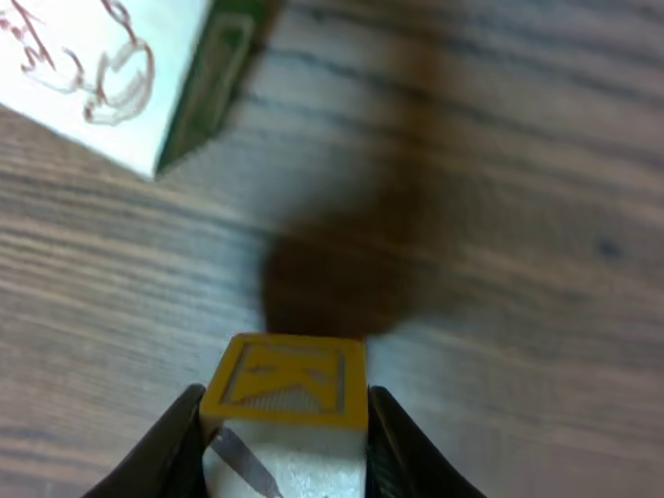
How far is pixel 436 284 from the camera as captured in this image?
0.340 feet

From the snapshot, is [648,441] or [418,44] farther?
[648,441]

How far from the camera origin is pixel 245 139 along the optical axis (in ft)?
0.305

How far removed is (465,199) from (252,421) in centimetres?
6.0

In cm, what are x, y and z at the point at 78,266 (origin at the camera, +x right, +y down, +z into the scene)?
(-6.7, 0.5, 11.1)

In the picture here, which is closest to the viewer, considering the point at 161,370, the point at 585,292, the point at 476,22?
the point at 476,22

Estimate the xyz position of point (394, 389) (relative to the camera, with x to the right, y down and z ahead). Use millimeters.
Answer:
(16, 36, 118)

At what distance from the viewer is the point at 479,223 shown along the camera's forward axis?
9.7 cm

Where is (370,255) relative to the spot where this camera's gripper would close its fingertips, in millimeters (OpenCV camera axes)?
(19, -33, 8)

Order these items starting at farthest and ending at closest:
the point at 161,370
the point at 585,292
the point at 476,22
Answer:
the point at 161,370 → the point at 585,292 → the point at 476,22

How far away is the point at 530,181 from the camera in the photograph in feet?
0.302

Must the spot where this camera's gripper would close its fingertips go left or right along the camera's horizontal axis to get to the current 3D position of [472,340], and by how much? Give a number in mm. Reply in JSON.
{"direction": "right", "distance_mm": 43}

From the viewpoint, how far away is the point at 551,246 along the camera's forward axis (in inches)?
3.84

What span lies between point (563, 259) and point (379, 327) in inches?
1.65

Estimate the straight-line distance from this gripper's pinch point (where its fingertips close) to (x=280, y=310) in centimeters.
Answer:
2.5

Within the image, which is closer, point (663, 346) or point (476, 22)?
point (476, 22)

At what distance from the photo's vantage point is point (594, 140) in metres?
0.088

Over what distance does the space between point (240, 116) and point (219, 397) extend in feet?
0.183

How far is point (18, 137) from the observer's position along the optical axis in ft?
0.319

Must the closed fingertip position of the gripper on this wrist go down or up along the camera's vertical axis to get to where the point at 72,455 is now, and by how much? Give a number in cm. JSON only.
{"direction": "down", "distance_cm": 3.7}

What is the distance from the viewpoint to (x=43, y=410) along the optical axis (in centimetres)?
13.7

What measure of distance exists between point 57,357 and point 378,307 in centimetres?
9.6

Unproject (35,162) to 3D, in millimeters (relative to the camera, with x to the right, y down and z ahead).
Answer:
(-71, -21, 100)

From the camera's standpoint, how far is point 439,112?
88 millimetres

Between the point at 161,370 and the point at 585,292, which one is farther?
the point at 161,370

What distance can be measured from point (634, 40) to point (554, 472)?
0.103 meters

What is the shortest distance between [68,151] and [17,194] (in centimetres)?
2.0
